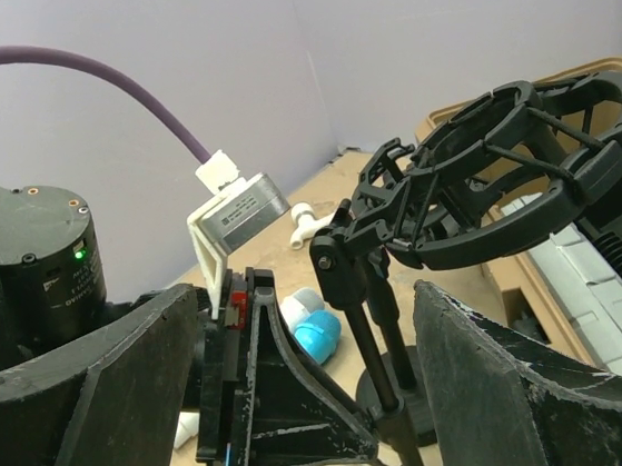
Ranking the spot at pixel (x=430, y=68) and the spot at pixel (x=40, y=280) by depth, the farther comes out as the spot at pixel (x=430, y=68).
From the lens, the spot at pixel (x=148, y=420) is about 10.4 centimetres away.
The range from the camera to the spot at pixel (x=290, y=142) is 98.6 centimetres.
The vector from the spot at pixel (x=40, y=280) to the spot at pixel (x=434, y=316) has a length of 16.1 centimetres.
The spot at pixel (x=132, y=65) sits 75.1 centimetres from the camera.
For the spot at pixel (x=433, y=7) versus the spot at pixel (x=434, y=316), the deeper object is the spot at pixel (x=433, y=7).
